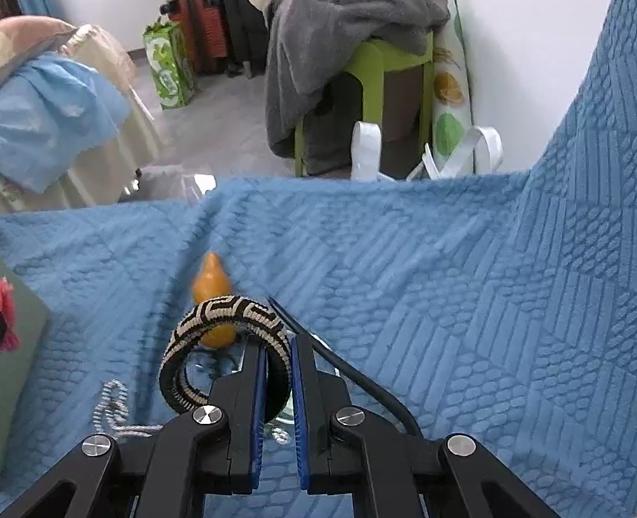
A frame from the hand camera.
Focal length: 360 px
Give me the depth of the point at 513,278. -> The point at 513,278 appears at a camera distance of 0.283 metres.
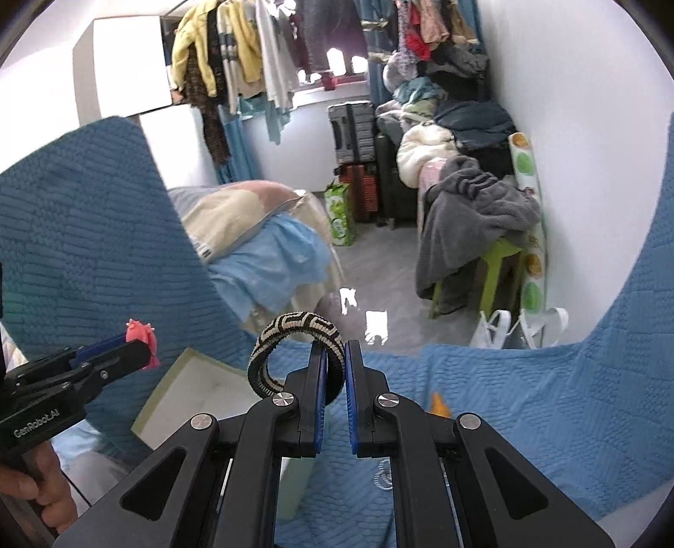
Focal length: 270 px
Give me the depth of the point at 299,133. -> The point at 299,133 appears at a camera distance of 2.059 metres.
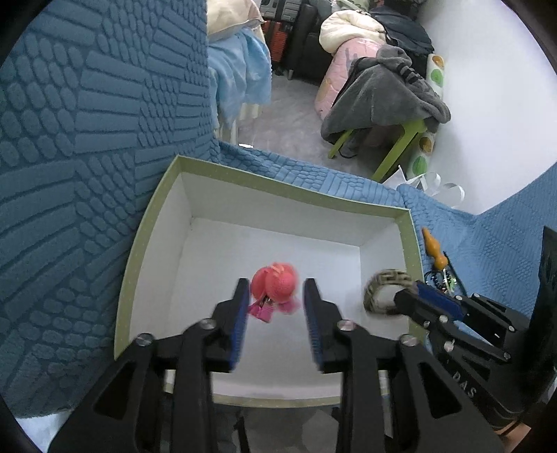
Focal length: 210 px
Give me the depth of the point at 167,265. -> The point at 167,265 appears at a camera distance of 0.190 metres.
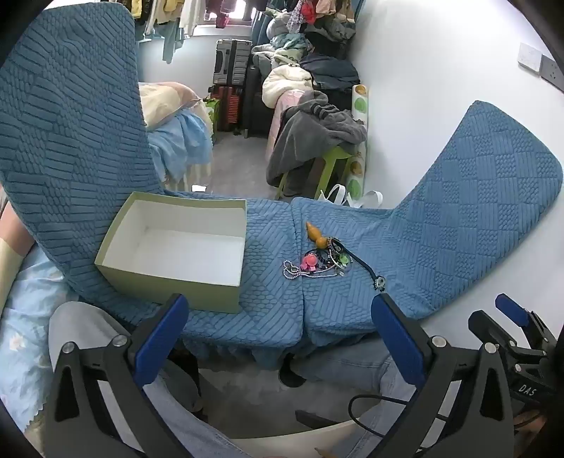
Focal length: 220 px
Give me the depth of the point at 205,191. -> The point at 205,191 appears at a camera distance of 1.188 metres.
